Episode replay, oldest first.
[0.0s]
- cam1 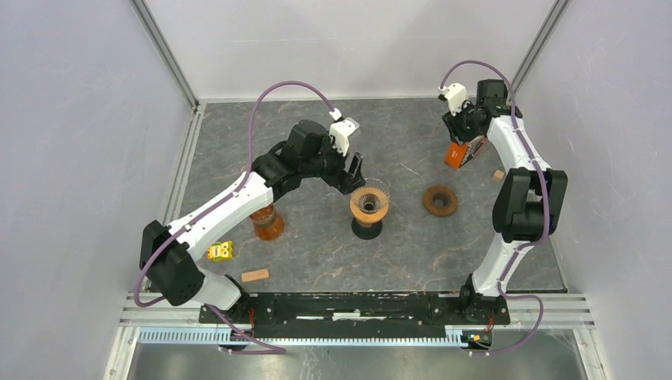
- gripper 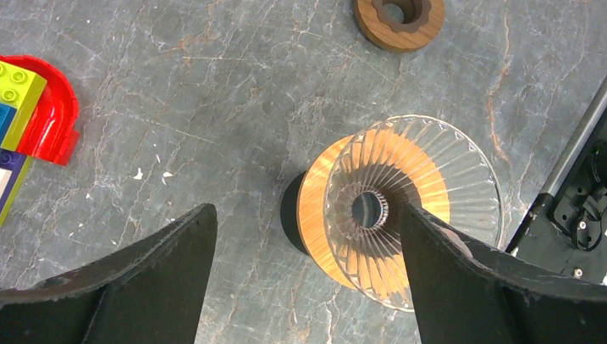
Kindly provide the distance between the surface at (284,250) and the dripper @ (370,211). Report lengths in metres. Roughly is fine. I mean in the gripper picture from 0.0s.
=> 0.14
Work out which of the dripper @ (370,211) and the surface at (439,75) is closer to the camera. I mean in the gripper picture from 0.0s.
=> dripper @ (370,211)
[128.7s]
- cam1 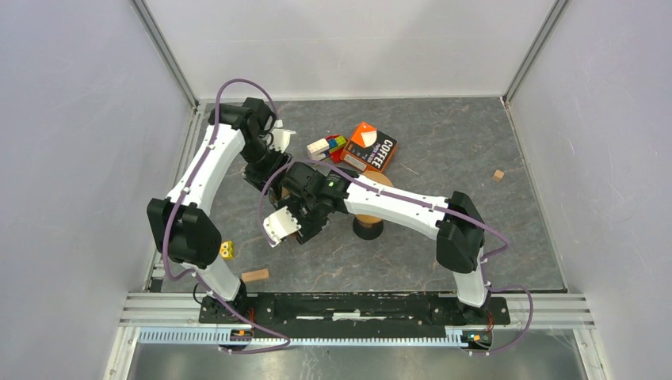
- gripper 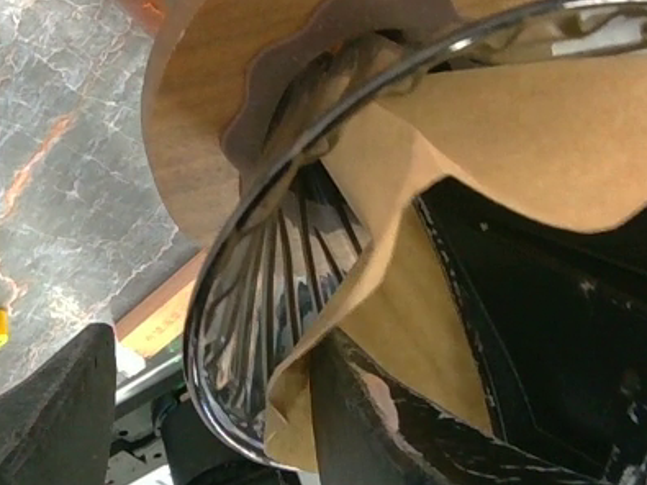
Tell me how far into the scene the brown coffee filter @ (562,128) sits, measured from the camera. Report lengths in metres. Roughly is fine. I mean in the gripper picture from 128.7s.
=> 0.08
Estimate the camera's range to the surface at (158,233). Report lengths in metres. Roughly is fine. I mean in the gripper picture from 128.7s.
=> 0.35
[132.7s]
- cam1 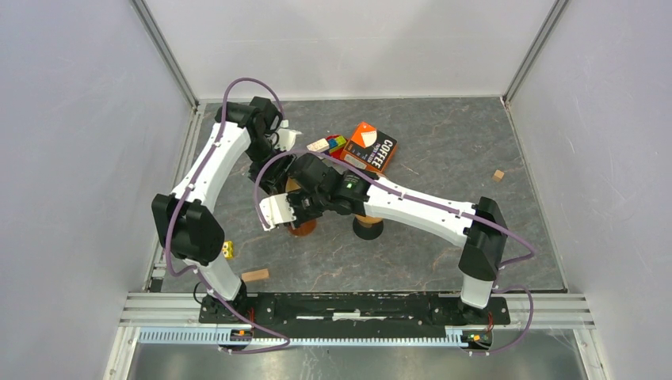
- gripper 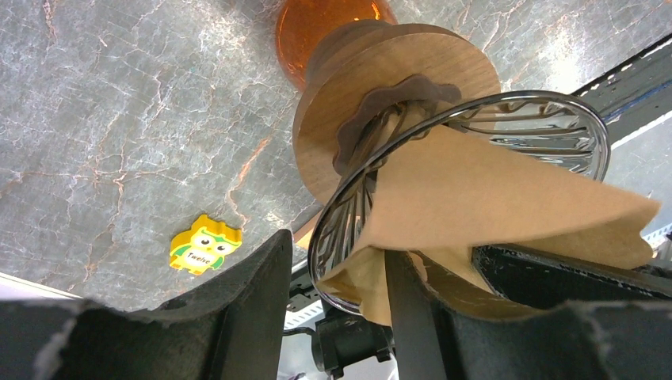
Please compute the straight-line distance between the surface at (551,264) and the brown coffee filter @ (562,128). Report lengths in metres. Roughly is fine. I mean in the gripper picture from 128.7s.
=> 0.06
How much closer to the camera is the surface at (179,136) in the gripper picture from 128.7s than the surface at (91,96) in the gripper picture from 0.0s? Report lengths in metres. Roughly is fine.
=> 0.19
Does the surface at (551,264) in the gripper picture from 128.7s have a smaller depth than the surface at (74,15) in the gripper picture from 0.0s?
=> yes
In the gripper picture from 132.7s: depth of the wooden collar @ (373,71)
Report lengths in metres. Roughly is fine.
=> 0.13
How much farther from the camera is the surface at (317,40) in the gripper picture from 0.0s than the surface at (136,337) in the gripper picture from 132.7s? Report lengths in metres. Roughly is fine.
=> 0.35
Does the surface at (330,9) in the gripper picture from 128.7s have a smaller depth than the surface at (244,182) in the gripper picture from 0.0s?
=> yes
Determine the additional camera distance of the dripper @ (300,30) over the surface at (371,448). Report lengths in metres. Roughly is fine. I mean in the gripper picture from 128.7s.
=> 0.05
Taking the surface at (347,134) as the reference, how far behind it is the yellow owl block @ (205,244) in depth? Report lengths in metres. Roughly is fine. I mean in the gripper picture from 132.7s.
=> 0.20
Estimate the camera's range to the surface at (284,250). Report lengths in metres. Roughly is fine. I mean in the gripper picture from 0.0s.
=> 0.36
